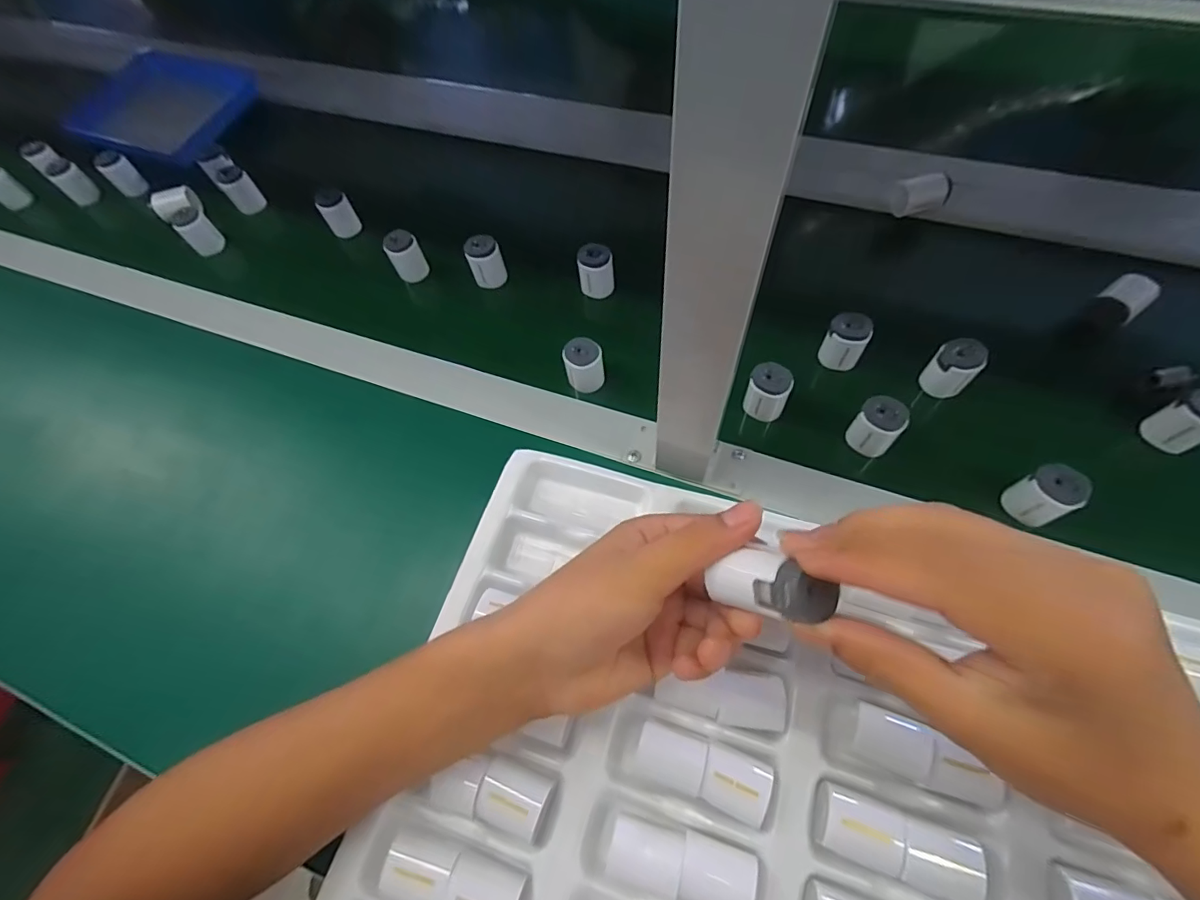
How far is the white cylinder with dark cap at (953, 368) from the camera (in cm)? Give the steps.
Edge pixels: (925, 394), (979, 341)
Actual size ≈ 5.7 cm
Apparent size = √((979 − 925)² + (394 − 341)²) = 76 px
Focal length ≈ 520 px
Depth = focal length × actual size / apparent size = 520 × 5.7 / 76 = 39.0 cm
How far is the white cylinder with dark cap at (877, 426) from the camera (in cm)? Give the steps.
Edge pixels: (896, 399), (859, 454)
Actual size ≈ 4.8 cm
Apparent size = √((896 − 859)² + (454 − 399)²) = 66 px
Depth = focal length × actual size / apparent size = 520 × 4.8 / 66 = 37.8 cm
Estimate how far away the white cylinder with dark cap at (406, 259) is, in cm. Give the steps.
Edge pixels: (391, 231), (420, 282)
Actual size ≈ 5.7 cm
Apparent size = √((420 − 391)² + (282 − 231)²) = 59 px
Depth = focal length × actual size / apparent size = 520 × 5.7 / 59 = 50.2 cm
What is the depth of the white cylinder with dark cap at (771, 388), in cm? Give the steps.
Edge pixels: (779, 363), (756, 420)
Actual size ≈ 4.7 cm
Apparent size = √((779 − 756)² + (420 − 363)²) = 61 px
Depth = focal length × actual size / apparent size = 520 × 4.7 / 61 = 40.1 cm
